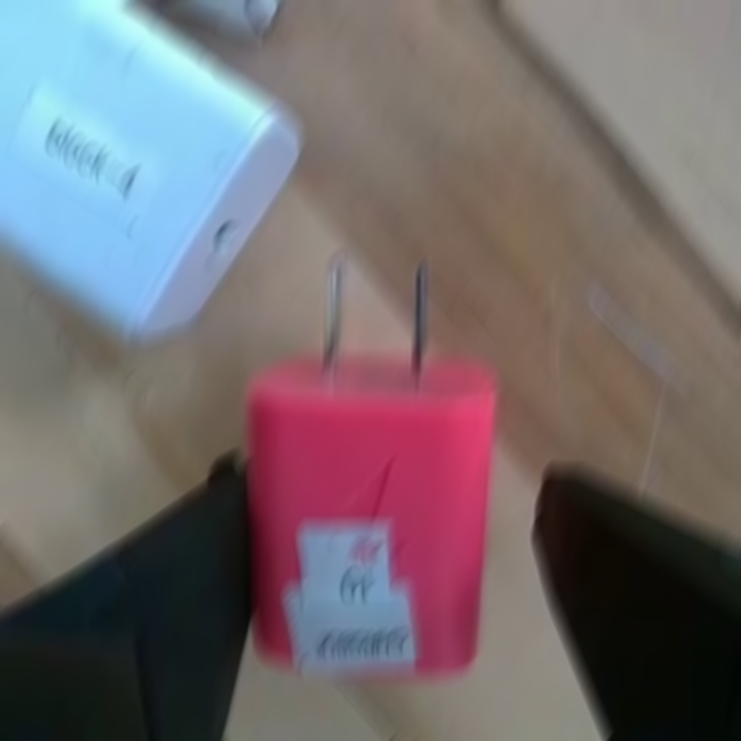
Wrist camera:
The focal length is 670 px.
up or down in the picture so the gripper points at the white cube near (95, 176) It's up.
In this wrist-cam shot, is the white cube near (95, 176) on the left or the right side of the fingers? I'd say left.
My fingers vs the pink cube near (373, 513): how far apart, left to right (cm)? For the pink cube near (373, 513): 0.6cm left.
